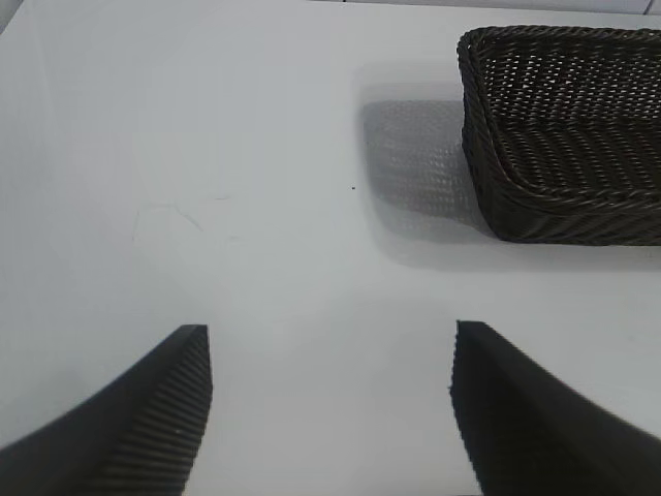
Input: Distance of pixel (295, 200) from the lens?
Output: 45.9 cm
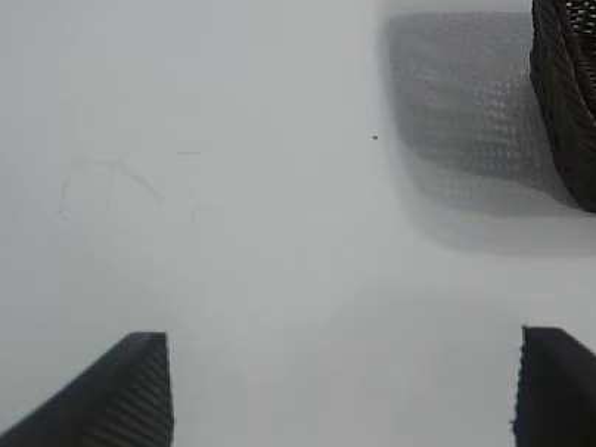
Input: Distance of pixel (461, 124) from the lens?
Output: 47.8 cm
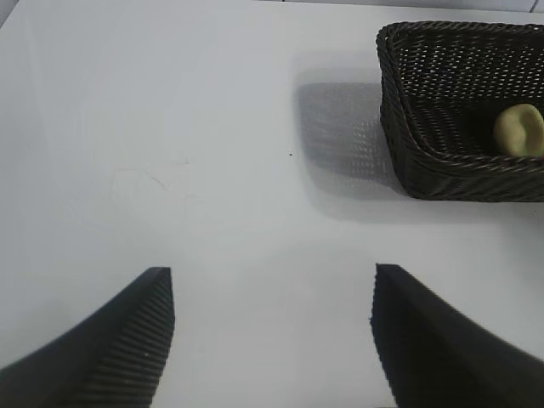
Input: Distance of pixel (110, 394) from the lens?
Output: 7.5 cm
